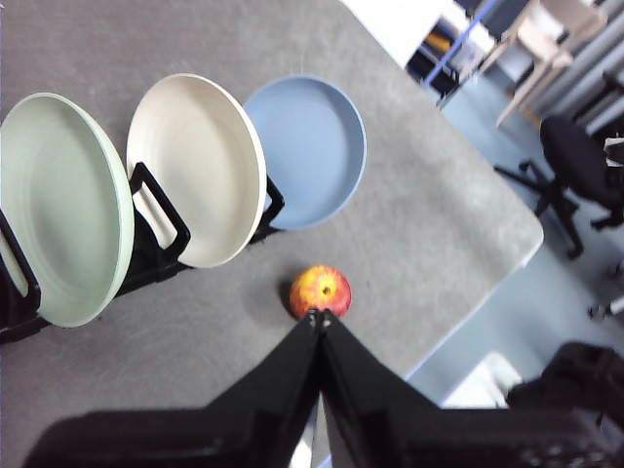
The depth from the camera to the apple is 51.1 centimetres.
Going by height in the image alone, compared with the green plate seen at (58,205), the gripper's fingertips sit lower.
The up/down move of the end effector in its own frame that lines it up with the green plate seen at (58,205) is 4.4 centimetres down.
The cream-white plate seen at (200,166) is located 36.7 centimetres from the end effector's fingertips.
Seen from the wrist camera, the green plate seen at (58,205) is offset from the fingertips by 23.6 centimetres to the left.
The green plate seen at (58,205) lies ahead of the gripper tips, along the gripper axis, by 27.3 centimetres.
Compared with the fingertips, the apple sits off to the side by 0.2 centimetres to the right.
